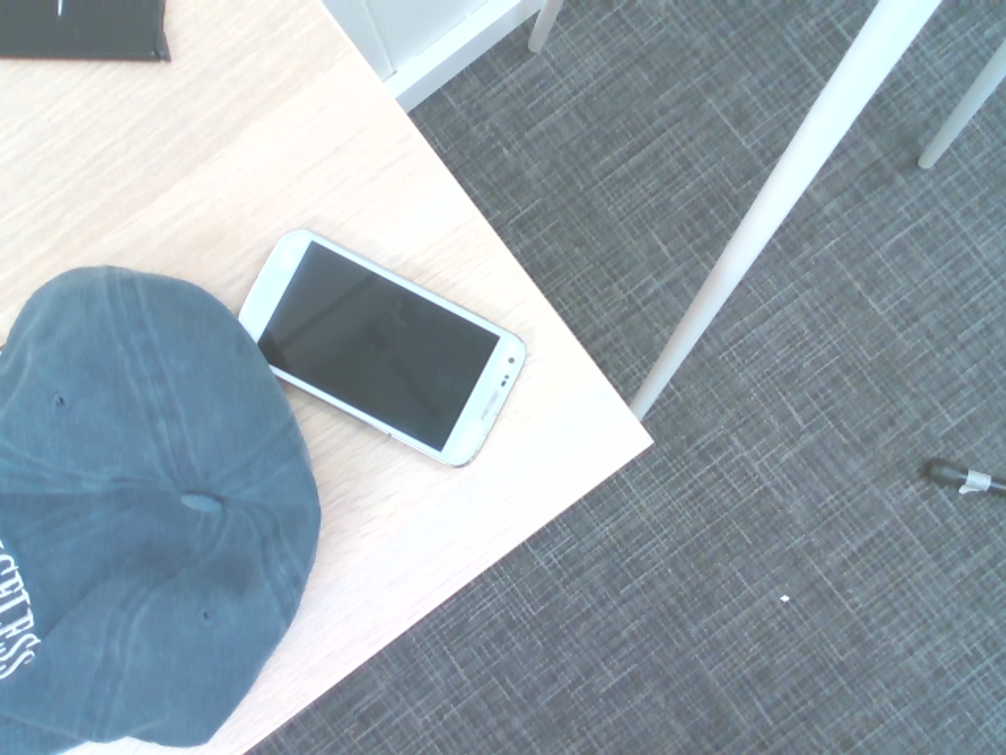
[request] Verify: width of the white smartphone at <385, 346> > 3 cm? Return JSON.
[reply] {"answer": true}
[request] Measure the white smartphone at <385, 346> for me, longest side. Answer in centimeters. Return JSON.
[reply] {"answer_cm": 12.7}
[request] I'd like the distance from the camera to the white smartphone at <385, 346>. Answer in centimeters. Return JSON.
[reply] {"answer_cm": 43.6}
